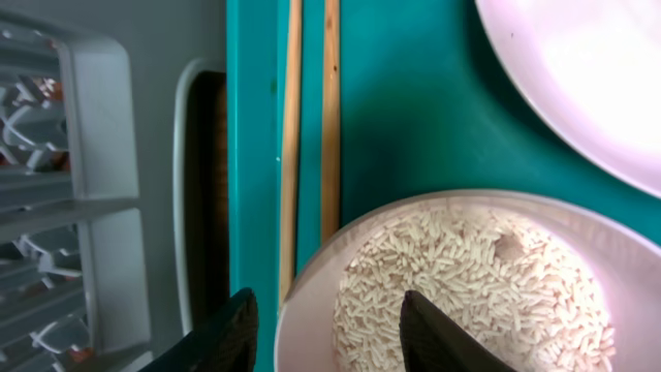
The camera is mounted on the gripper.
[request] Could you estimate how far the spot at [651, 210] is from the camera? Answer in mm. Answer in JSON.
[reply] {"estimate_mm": 114}
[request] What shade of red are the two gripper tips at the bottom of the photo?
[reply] The gripper tips aren't red; they are black.
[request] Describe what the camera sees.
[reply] A pale dish holding white, rice-like grains sits on a teal surface, with two thin wooden sticks beside it and part of another pale dish at the top right. A grey rack or basket with openings stands on the left. Two black gripper tips show at the bottom edge.
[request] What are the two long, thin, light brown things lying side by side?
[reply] They are wooden sticks that look like a pair of chopsticks.
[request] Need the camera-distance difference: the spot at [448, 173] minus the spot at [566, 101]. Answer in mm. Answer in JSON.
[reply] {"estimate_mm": 21}
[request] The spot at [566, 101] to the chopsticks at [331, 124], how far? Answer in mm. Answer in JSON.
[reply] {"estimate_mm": 82}
